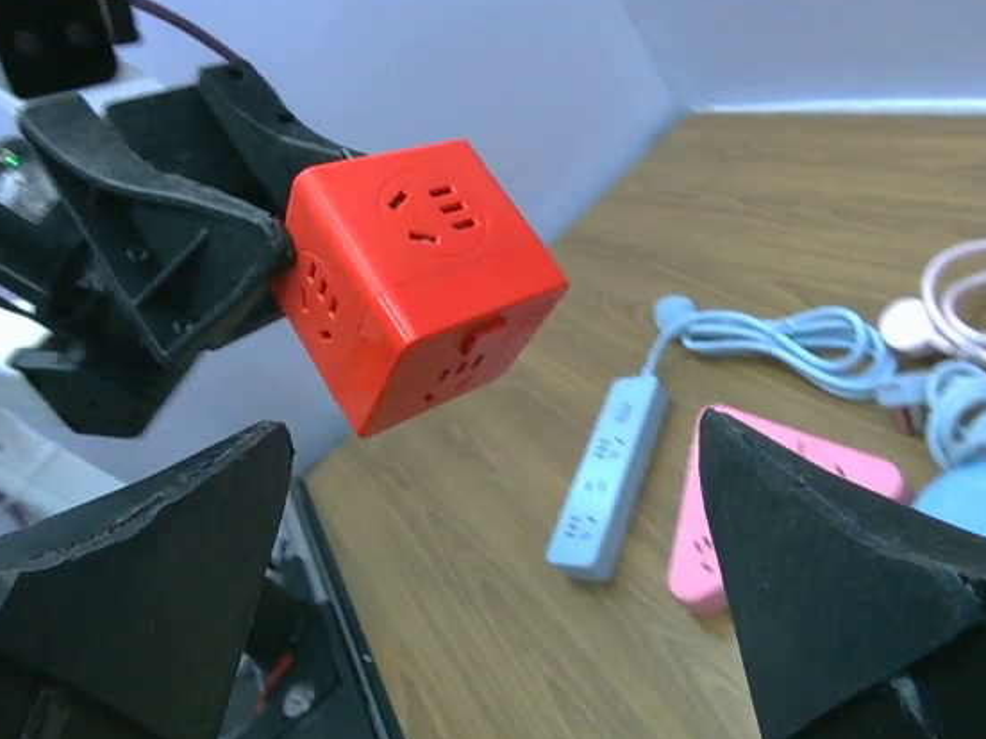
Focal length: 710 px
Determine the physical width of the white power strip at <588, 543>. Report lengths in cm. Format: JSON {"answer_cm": 4.8}
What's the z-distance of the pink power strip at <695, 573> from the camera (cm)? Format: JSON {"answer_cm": 42.7}
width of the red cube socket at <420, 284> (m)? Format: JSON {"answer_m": 0.077}
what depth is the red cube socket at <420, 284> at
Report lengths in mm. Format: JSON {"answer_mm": 187}
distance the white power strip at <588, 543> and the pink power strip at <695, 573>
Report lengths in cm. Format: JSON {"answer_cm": 9.2}
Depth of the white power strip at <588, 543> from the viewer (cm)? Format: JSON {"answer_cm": 49.8}
